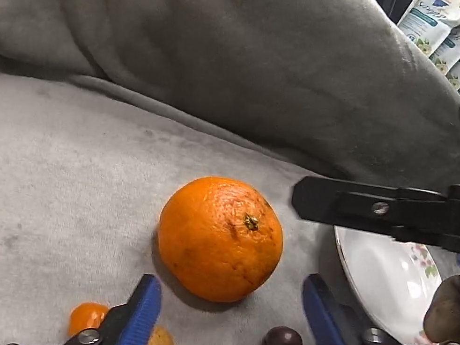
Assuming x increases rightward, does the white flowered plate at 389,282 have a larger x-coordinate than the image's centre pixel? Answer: yes
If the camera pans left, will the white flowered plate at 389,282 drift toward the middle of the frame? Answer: no
